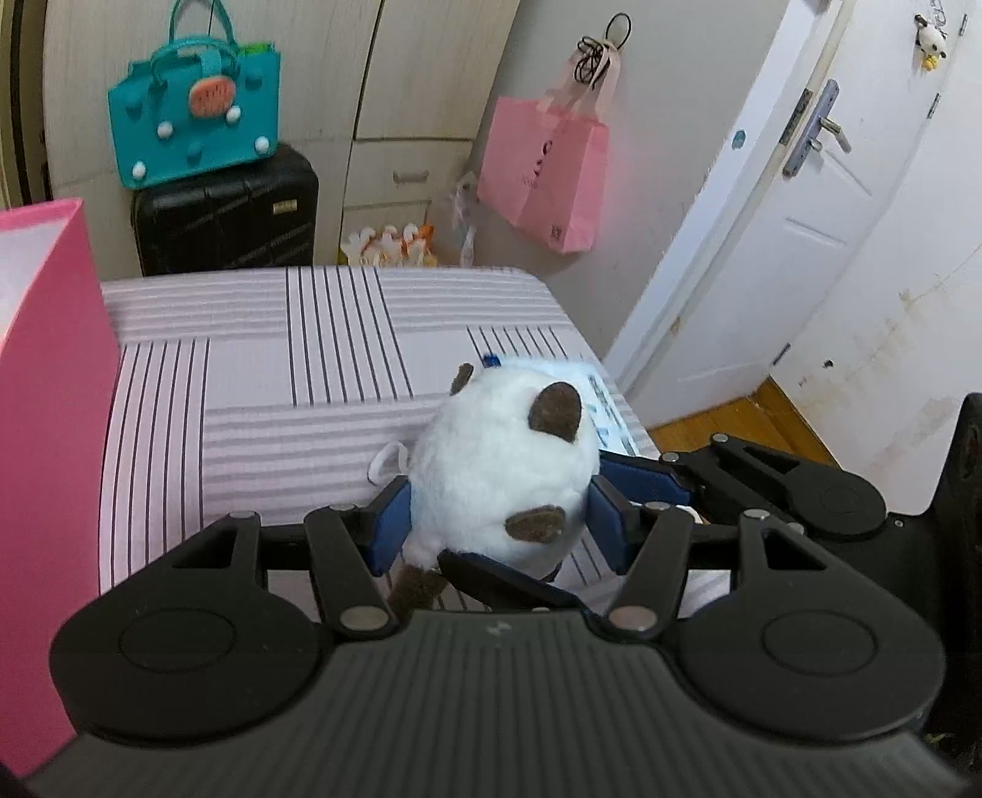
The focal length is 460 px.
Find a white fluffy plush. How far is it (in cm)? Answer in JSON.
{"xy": [479, 466], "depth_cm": 13.9}
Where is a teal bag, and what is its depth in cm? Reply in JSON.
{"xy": [185, 112], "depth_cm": 50.6}
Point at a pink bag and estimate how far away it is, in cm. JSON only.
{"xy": [544, 170], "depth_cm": 83.7}
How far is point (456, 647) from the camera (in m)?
0.05
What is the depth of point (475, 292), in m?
0.37
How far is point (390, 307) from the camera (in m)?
0.33
